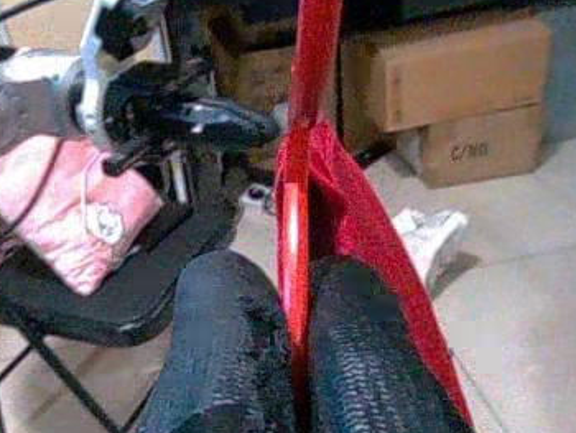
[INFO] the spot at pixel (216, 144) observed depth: 42 centimeters
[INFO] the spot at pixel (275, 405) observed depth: 6 centimeters
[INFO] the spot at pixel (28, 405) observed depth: 131 centimeters
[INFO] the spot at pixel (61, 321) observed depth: 98 centimeters
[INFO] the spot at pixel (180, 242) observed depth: 111 centimeters
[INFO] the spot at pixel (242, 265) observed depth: 9 centimeters
